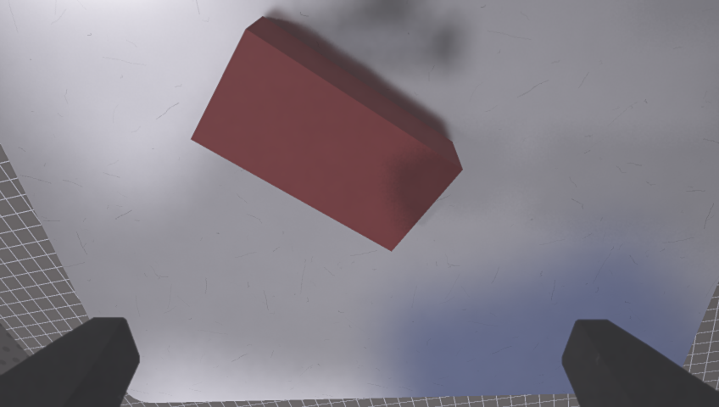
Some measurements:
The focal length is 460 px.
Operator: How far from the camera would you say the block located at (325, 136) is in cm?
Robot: 19.7 centimeters
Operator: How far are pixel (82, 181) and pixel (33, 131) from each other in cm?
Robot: 3.3 centimeters
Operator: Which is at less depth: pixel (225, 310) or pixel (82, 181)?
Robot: pixel (82, 181)
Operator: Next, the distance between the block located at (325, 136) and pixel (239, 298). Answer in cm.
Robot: 14.1 centimeters
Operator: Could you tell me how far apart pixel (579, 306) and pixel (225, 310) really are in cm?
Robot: 22.3 centimeters
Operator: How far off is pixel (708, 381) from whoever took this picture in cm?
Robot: 31.6 centimeters
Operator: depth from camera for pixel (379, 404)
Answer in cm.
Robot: 33.8 centimeters
